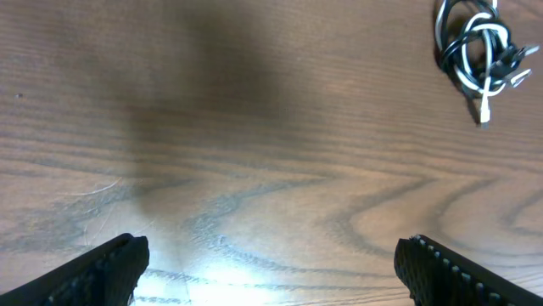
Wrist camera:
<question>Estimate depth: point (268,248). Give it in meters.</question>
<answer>Close to 0.211m.</answer>
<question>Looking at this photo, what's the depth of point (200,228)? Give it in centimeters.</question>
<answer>Its depth is about 19.8cm.</answer>
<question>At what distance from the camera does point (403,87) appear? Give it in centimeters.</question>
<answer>25.3cm, roughly.</answer>
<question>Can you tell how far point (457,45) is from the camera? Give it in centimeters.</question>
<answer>I'd say 24.9cm.</answer>
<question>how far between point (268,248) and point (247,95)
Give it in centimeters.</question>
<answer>Roughly 11.8cm in a straight line.</answer>
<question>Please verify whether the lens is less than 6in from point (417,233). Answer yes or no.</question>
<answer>No.</answer>
